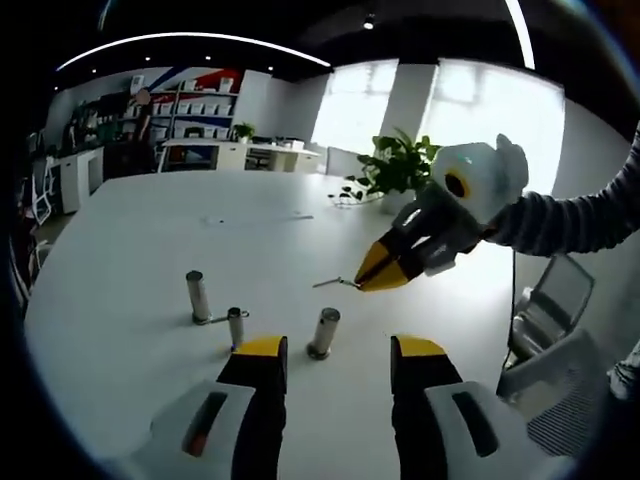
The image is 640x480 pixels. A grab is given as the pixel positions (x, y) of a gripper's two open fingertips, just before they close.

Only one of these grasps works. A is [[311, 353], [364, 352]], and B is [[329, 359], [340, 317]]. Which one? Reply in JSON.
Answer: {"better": "B", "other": "misses"}

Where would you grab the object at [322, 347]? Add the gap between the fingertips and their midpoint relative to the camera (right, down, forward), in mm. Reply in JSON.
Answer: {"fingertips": [[296, 326], [351, 335]], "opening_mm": 59, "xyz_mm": [-11, 91, 208]}

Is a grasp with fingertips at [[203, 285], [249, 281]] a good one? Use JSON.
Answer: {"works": false, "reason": "finger_hits_object"}

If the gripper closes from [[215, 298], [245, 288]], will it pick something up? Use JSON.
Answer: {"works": false, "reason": "misses"}

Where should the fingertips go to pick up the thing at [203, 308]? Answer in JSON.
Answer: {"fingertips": [[180, 300], [215, 295]]}

